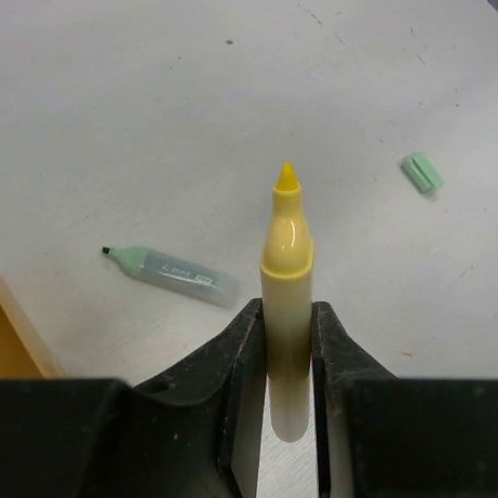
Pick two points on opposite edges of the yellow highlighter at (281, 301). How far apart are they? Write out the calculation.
Physical size: about 1.4 cm
Endpoints: (263, 301), (311, 301)
Size in the image = 311 - 263 = 48 px
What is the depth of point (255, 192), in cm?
37.4
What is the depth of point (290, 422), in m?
0.148
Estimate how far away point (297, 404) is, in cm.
14.4
